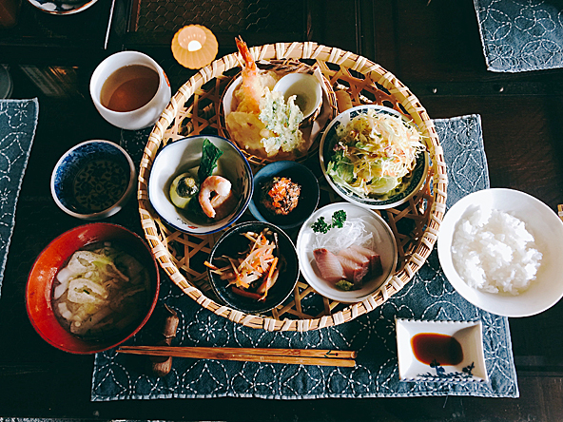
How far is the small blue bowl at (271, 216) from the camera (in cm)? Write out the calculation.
Edge pixels: (249, 201), (318, 200)
Actual span ~ 6.8 cm
Span in pixels = sqrt((318 - 249)**2 + (201 - 200)**2) = 69 px
Focal length ~ 410 px
Distance from the camera = focal length * actual span / span in pixels = 410 * 6.8 / 69 = 40.4 cm
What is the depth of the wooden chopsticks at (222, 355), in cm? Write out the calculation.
Edge pixels: (119, 347), (354, 359)
Actual span ~ 22.9 cm
Span in pixels = sqrt((354 - 119)**2 + (359 - 347)**2) = 235 px
Distance from the camera = focal length * actual span / span in pixels = 410 * 22.9 / 235 = 40.0 cm
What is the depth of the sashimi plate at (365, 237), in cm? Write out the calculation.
Edge pixels: (295, 249), (397, 249)
Actual span ~ 9.9 cm
Span in pixels = 397 - 295 = 102 px
Distance from the camera = focal length * actual span / span in pixels = 410 * 9.9 / 102 = 39.8 cm
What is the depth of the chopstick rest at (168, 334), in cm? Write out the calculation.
Edge pixels: (169, 306), (157, 377)
Actual span ~ 6.9 cm
Span in pixels = sqrt((169 - 157)**2 + (377 - 306)**2) = 72 px
Distance from the camera = focal length * actual span / span in pixels = 410 * 6.9 / 72 = 39.3 cm
